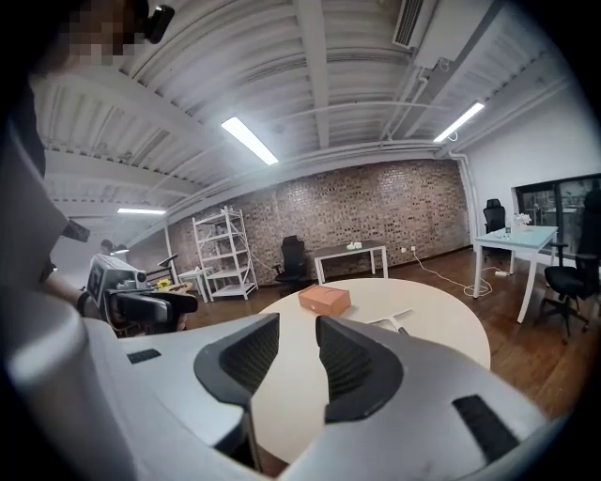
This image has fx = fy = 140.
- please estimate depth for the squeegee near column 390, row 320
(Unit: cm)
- 44.6 cm or so.
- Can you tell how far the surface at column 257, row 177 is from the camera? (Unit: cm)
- About 281.4 cm from the camera.
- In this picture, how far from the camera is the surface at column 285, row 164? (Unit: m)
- It's roughly 2.569 m from the lens.
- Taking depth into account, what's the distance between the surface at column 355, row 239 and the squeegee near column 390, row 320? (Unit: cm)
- Estimated: 257.1 cm.
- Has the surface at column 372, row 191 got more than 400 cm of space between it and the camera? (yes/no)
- no
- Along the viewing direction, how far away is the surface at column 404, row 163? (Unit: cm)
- Maybe 261.1 cm.
